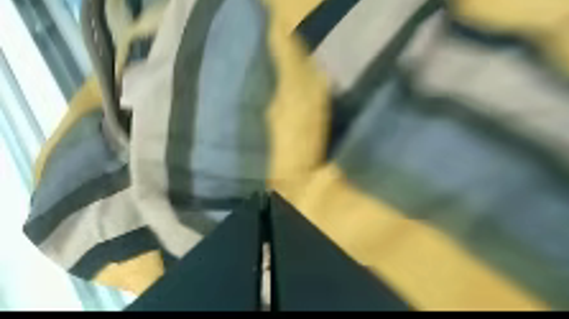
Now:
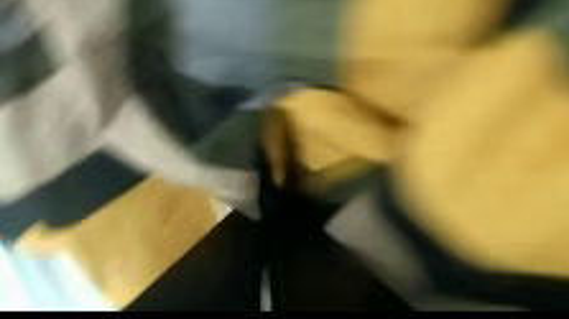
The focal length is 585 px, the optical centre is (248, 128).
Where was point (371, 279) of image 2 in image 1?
on the gripper
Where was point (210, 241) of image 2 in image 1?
on the gripper
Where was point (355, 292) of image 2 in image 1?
on the gripper
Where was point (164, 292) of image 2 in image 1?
on the gripper
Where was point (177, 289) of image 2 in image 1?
on the gripper
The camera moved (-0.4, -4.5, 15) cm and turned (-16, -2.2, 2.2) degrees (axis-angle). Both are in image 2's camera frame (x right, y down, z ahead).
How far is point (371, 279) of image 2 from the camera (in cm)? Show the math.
Match in image 1: it moves with the camera, so can't triangulate
Depth ≈ 13.2 cm
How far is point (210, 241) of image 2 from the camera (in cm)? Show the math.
Match in image 1: it moves with the camera, so can't triangulate
Depth ≈ 15.1 cm
